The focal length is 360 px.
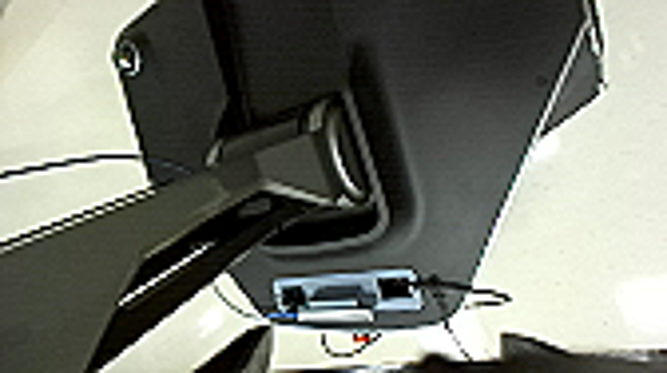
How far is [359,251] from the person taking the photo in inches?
17.79

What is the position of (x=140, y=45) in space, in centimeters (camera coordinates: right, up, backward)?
(-30.4, 22.4, -56.8)

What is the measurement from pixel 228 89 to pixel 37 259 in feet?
1.299

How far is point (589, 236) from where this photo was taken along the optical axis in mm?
610

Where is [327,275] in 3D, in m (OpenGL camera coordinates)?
(-0.007, -0.121, -0.485)

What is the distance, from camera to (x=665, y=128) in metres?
0.531

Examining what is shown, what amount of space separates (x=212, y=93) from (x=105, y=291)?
39.8cm

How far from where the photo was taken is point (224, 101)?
51.2 cm

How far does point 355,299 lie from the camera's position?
1.478ft

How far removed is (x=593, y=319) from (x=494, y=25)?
0.579 meters

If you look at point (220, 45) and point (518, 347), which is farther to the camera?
point (220, 45)

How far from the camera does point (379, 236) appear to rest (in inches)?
16.00

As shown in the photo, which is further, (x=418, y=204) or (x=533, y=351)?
(x=418, y=204)

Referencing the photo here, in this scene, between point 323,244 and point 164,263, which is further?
point 323,244

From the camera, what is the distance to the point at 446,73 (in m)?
0.371

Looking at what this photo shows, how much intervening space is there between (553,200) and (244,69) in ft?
1.826

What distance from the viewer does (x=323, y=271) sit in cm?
48.7
